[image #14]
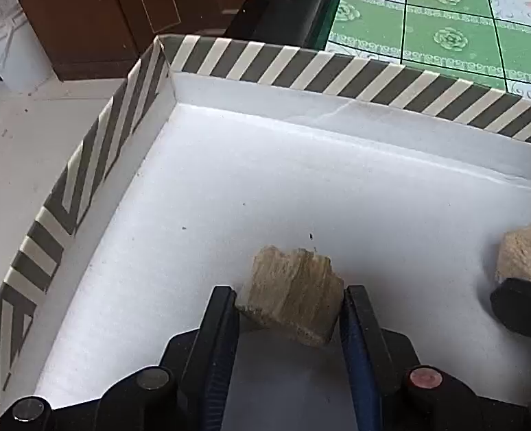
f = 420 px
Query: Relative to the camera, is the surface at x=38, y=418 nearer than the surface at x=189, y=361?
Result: yes
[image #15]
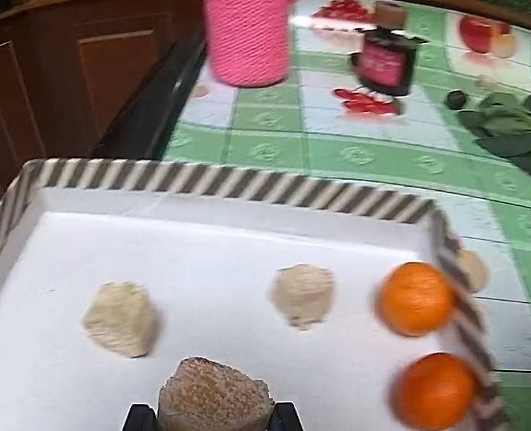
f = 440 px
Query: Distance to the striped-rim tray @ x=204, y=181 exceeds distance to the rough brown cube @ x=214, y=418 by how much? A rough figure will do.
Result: 5 inches
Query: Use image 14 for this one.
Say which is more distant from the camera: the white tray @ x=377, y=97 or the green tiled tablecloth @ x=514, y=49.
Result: the green tiled tablecloth
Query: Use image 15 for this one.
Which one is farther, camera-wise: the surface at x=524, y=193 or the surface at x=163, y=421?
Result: the surface at x=524, y=193
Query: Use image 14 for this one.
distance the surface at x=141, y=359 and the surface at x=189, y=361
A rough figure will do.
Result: 2 inches
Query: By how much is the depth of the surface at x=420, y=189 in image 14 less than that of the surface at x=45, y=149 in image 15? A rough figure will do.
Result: 46 inches
